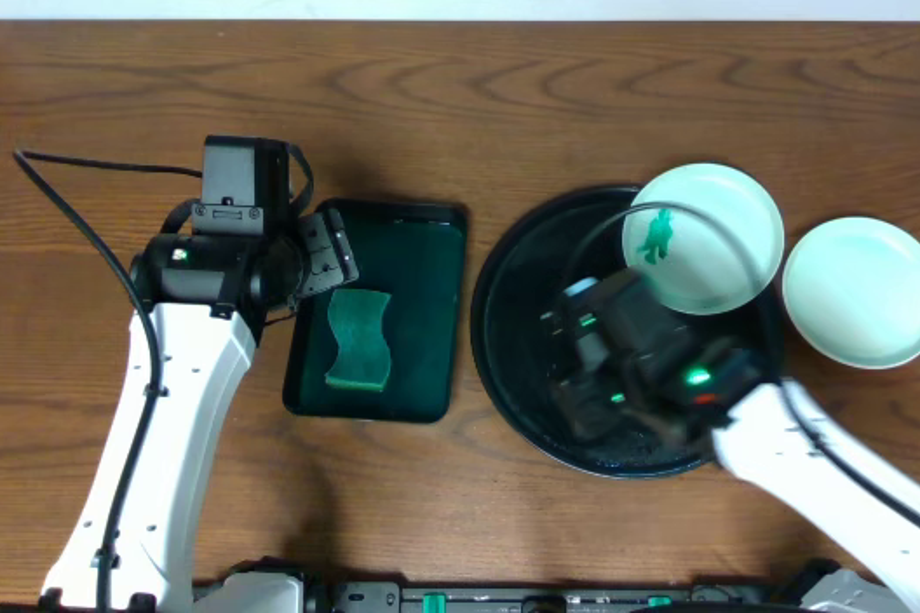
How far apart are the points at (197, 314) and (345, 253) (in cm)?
23.0
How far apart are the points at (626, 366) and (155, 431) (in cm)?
38.3
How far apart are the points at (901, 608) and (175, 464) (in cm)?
50.4
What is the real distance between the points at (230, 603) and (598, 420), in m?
0.341
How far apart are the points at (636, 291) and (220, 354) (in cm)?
30.5
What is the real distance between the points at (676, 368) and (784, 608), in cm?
24.7
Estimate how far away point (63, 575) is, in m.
0.403
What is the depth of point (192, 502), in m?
0.456
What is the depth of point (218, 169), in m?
0.553
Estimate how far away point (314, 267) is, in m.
0.685
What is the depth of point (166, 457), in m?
0.438
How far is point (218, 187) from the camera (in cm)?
55.5
